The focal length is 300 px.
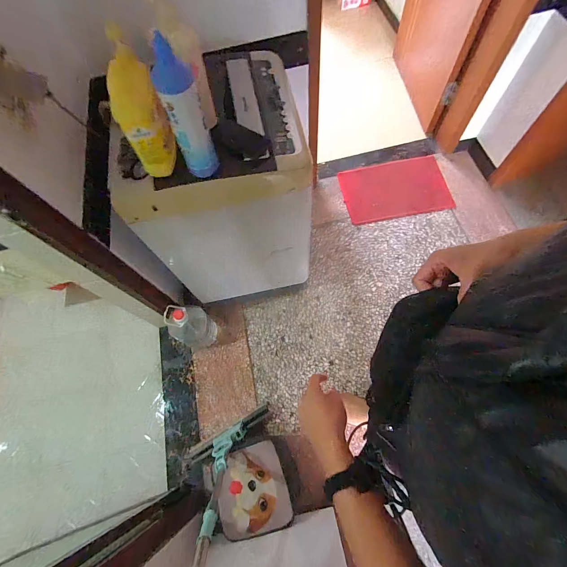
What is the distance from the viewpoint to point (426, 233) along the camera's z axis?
5.322ft

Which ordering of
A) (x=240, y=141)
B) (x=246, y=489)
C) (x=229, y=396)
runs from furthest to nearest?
(x=229, y=396) → (x=246, y=489) → (x=240, y=141)

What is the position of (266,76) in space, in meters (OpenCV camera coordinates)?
(-0.051, -0.623, 0.909)

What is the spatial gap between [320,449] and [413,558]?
168 millimetres

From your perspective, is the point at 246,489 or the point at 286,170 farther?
the point at 246,489

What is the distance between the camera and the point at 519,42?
1.281m

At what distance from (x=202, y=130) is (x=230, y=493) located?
3.688ft

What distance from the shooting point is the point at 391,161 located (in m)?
1.816

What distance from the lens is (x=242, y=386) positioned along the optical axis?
139.3 cm

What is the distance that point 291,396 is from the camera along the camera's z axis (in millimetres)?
1358

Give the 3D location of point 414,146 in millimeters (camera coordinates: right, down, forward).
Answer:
(781, -816, 1796)

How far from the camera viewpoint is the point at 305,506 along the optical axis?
1.058 metres

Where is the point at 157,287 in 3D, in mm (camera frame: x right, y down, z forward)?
(-486, 16, 1160)

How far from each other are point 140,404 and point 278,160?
1.375m

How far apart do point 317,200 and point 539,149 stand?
1.090 meters

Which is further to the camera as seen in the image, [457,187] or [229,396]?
[457,187]

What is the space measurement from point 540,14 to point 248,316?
5.595ft

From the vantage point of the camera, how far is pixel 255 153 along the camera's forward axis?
2.522 ft

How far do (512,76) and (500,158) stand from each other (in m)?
0.438

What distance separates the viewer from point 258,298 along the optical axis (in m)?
1.543

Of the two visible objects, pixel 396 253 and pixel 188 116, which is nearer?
pixel 188 116

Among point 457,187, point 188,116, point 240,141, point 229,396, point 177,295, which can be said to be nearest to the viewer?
point 188,116

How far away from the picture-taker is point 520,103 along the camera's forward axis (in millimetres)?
1521
